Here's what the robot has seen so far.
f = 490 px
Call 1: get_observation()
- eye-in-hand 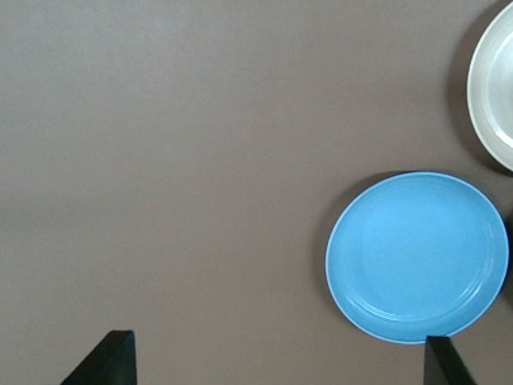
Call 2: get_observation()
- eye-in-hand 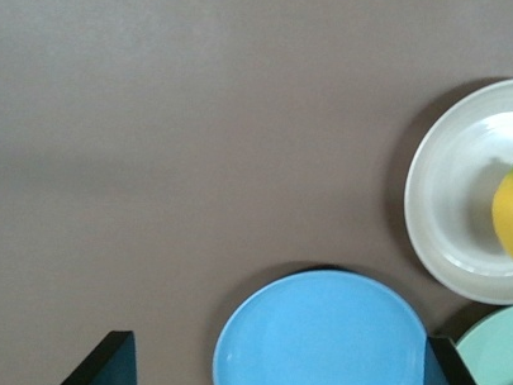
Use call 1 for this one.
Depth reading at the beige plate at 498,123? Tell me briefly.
That's 481 mm.
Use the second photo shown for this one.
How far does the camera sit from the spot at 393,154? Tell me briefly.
Close to 416 mm.
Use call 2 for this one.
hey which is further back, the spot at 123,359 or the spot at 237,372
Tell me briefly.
That would be the spot at 237,372.
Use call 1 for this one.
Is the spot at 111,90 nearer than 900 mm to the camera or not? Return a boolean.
true
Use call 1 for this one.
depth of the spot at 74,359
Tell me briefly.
Depth: 608 mm.
